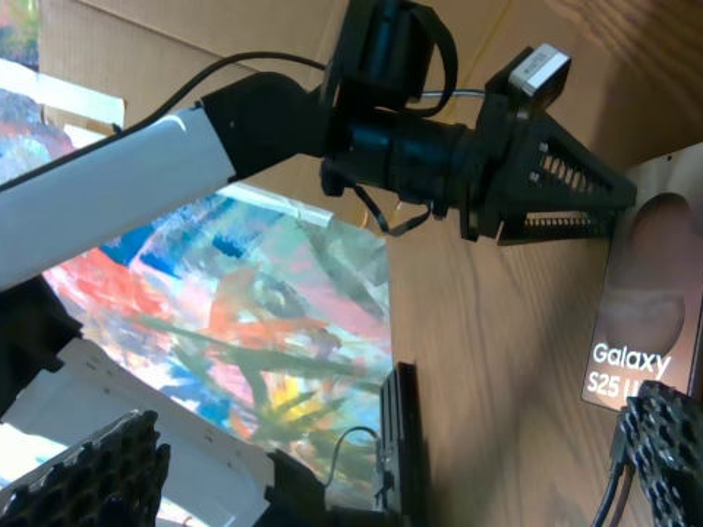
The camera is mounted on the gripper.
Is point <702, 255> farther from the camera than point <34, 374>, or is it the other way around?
point <34, 374>
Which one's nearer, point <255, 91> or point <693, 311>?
point <693, 311>
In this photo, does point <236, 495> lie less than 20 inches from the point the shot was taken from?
yes
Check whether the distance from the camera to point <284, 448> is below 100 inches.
yes
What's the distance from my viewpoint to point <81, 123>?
31.8 inches
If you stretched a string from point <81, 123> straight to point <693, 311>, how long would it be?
34.9 inches
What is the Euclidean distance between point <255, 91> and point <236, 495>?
11.9 inches
